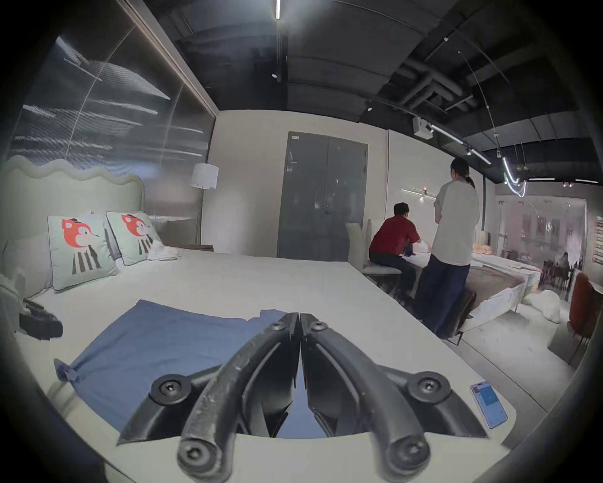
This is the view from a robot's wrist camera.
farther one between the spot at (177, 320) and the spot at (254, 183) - the spot at (254, 183)
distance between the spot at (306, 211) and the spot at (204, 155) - 2.0 m
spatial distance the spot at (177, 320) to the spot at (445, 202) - 1.6 m
